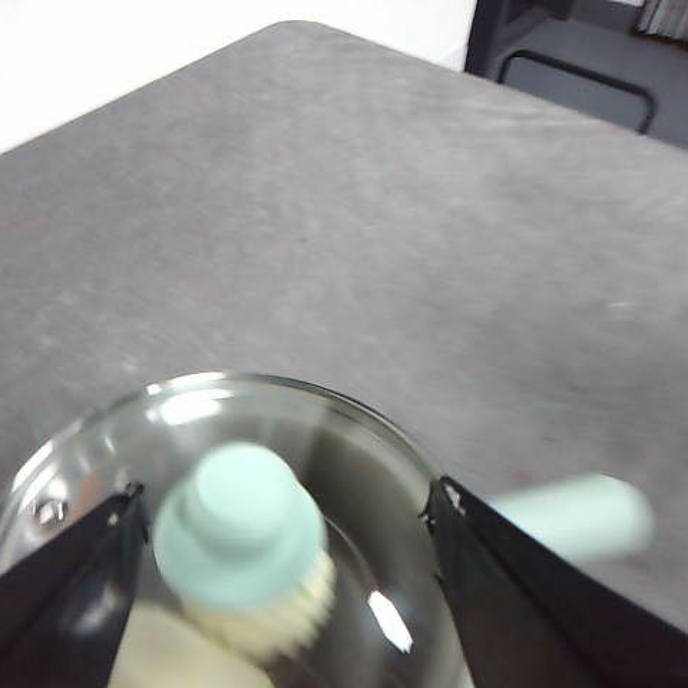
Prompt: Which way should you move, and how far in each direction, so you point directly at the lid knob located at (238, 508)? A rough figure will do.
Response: Correction is 15 millimeters to the left and 30 millimeters down.

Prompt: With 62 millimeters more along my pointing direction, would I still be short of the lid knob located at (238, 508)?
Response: nope

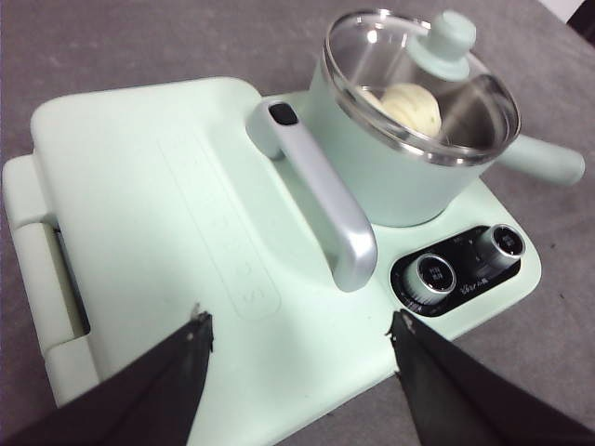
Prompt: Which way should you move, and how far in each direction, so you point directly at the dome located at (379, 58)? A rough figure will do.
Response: Correction is 64 millimeters to the right and 77 millimeters up.

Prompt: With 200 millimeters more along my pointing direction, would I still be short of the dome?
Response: yep

